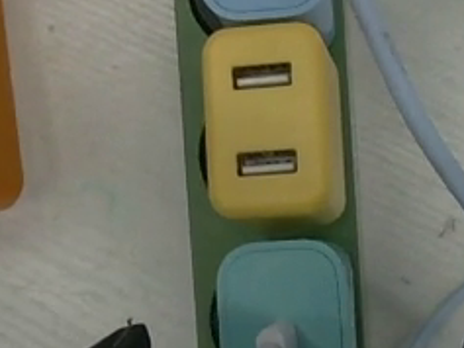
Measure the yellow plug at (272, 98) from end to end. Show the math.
Real span ≈ 3.9 cm
Opposite edges: (269, 26), (278, 219)
Span in the image = √((278 - 269)² + (219 - 26)²) = 193 px
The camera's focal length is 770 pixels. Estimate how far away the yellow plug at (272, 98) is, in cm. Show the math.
Distance from the camera = focal length · real span / span in the image = 770 · 3.9 / 193 = 15.6 cm
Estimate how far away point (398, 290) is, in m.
0.232
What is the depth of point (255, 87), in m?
0.159
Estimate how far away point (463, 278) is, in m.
0.230
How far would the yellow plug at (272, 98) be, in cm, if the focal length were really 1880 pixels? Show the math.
Distance from the camera = focal length · real span / span in the image = 1880 · 3.9 / 193 = 38.0 cm
